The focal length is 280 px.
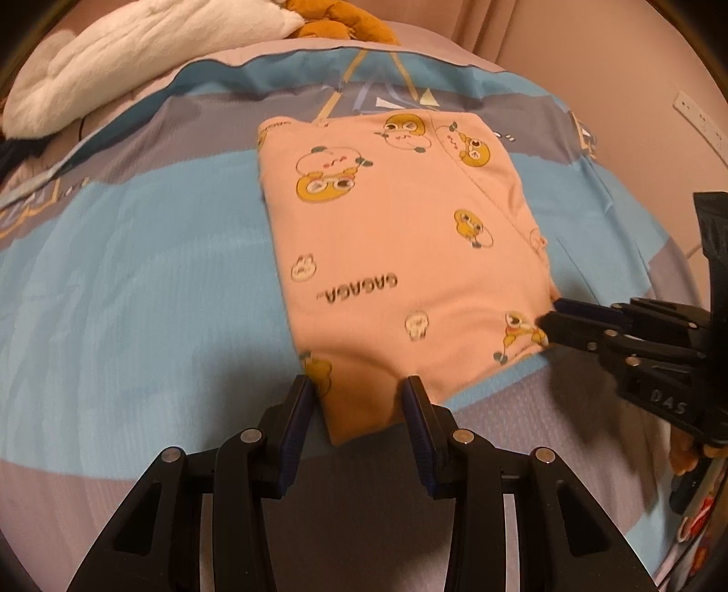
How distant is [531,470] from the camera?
6.1 centimetres

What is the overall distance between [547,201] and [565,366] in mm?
195

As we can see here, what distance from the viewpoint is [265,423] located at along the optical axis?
8.4cm

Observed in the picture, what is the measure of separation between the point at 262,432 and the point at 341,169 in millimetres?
145

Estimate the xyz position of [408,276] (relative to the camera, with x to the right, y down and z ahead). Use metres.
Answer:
(0.021, -0.017, 0.131)

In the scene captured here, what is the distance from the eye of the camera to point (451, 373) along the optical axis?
0.12 meters

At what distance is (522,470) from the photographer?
0.06m

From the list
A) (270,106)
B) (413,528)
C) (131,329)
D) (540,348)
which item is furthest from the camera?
(270,106)

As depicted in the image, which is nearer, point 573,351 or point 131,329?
point 131,329

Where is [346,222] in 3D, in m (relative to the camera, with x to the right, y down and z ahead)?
(-0.009, -0.046, 0.139)

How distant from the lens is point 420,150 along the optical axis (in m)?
0.17

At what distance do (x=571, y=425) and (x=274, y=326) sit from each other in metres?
0.18

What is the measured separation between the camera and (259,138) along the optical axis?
0.564ft

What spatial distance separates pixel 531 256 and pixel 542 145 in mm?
342

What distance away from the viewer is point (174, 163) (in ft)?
0.60

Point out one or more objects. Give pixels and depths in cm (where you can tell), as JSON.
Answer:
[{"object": "wall socket strip", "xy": [700, 123]}, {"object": "folded pink garment", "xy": [401, 237], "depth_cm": 13.8}]

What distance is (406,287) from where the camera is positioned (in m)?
0.13

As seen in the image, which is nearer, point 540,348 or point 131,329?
point 131,329
